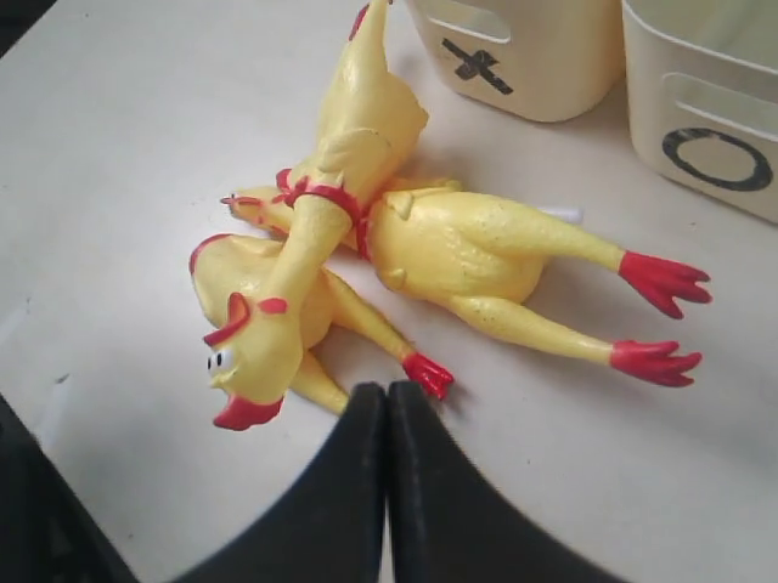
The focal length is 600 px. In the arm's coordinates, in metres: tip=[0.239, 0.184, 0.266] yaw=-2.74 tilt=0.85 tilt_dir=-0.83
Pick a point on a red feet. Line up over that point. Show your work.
Red feet: at (660, 279)
Spot straight below the gripper: (540, 504)
Offset right in the picture: about 0.079 m
Offset up in the picture: about 0.099 m
Picture right, in the arm's axes = (cos(yaw), sin(yaw)) = (cos(-2.74), sin(-2.74)) = (-0.920, -0.391)
Picture up, in the arm's axes = (-sin(yaw), cos(yaw)) = (0.391, -0.920)
Move = offset right * picture right + offset up * picture up = 0.079 * (-0.920, -0.391) + 0.099 * (0.391, -0.920) = (-0.034, -0.122) m
Goal = tip + move = (0.239, 0.184) + (-0.034, -0.122) = (0.205, 0.062) m
Length of the move = sqrt((-0.034)^2 + (-0.122)^2) = 0.127 m
Lined up before the move (within 0.02 m)? 0.127 >= 0.02, so no
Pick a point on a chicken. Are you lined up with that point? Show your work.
Chicken: at (444, 245)
Spot straight below the gripper: (540, 504)
Offset right in the picture: about -0.037 m
Offset up in the picture: about 0.148 m
Picture right, in the arm's axes = (cos(yaw), sin(yaw)) = (cos(-2.74), sin(-2.74)) = (-0.920, -0.391)
Picture up, in the arm's axes = (-sin(yaw), cos(yaw)) = (0.391, -0.920)
Move = offset right * picture right + offset up * picture up = -0.037 * (-0.920, -0.391) + 0.148 * (0.391, -0.920) = (0.092, -0.122) m
Goal = tip + move = (0.239, 0.184) + (0.092, -0.122) = (0.331, 0.062) m
Length of the move = sqrt(0.092^2 + (-0.122)^2) = 0.153 m
Lined up (within 0.02 m)? 0.153 >= 0.02, so no
